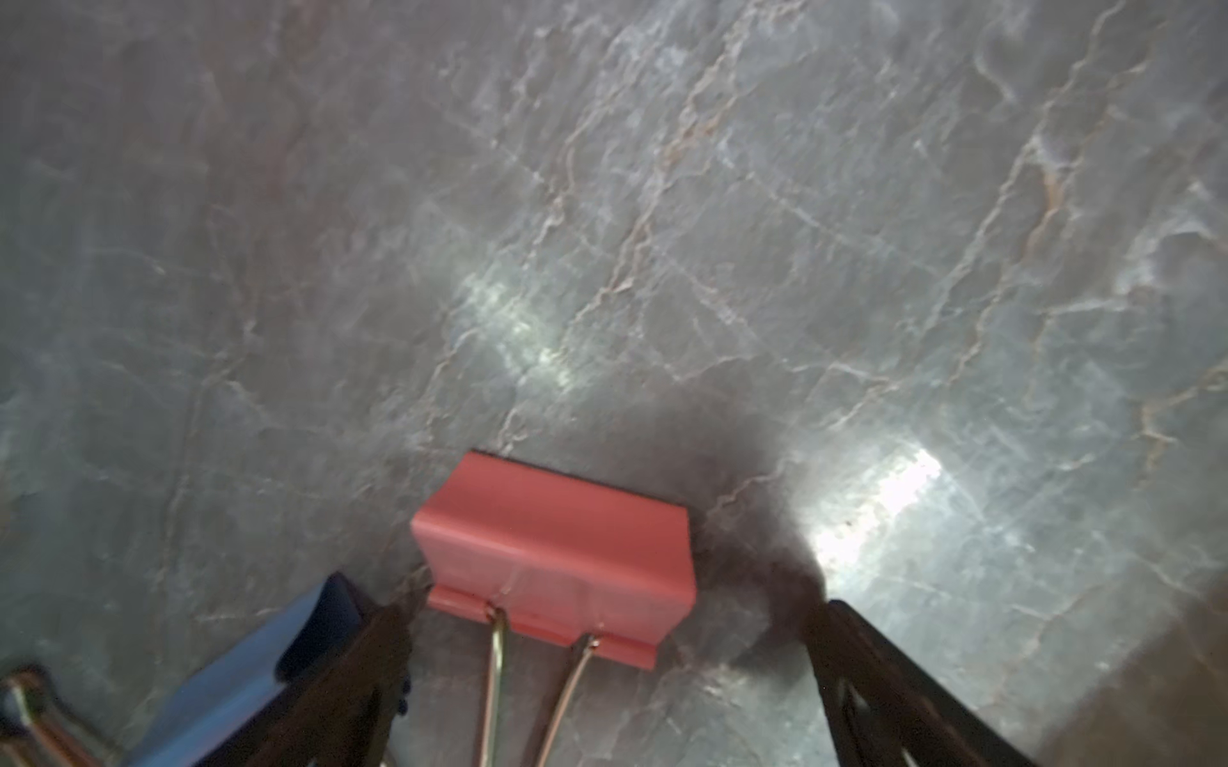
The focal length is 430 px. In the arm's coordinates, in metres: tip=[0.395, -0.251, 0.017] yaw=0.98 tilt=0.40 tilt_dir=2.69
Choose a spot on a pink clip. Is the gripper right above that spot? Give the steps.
Pink clip: pixel (555, 544)
Where the gripper would land: (610, 623)
Offset right in the image ≈ -0.009 m
Offset up in the image ≈ 0.023 m
Image right, in the arm's axes = (cos(yaw), sin(yaw)) = (cos(0.98), sin(0.98)) = (0.557, 0.830)
Image up, in the arm's axes = (-sin(yaw), cos(yaw)) = (-0.830, 0.557)
Move = offset right * image right + offset up * image up = -0.009 * (0.557, 0.830) + 0.023 * (-0.830, 0.557) = (-0.024, 0.005) m
New position = tip + move = (0.395, -0.251) + (-0.024, 0.005) = (0.371, -0.246) m
Length of the move = sqrt((-0.024)^2 + 0.005^2) = 0.025 m
Lined up (within 0.02 m)? 0.025 >= 0.02, so no
